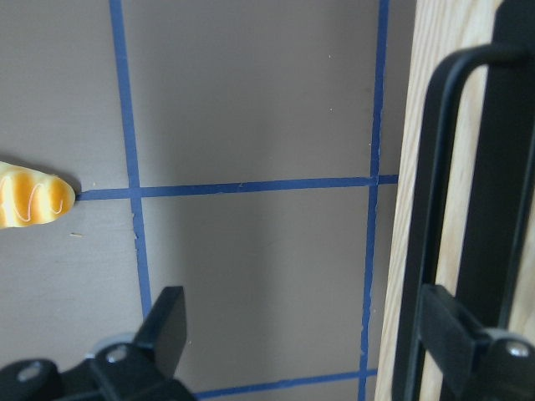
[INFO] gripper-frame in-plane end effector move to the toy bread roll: 21.8 cm left and 0.5 cm up
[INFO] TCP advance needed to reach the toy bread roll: 17.0 cm
